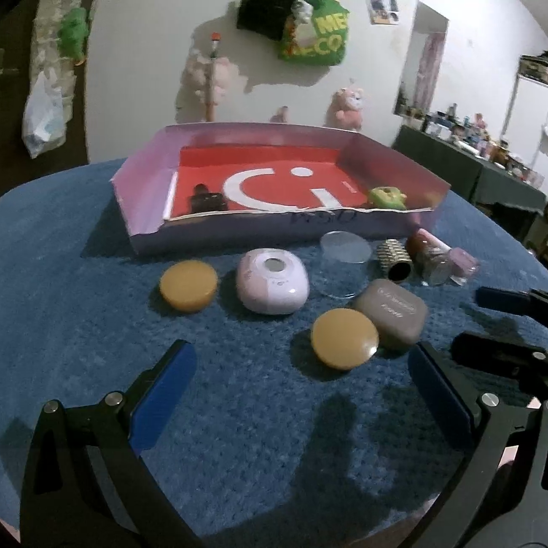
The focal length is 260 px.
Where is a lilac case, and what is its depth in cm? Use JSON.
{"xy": [272, 287], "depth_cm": 15.1}
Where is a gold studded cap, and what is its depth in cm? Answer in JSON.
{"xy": [395, 264], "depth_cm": 19.4}
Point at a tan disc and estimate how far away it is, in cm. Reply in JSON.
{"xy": [188, 286], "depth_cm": 15.0}
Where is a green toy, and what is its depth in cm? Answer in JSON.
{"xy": [385, 197], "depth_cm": 27.0}
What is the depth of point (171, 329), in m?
0.140
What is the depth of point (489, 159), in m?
1.355
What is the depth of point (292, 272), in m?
0.163
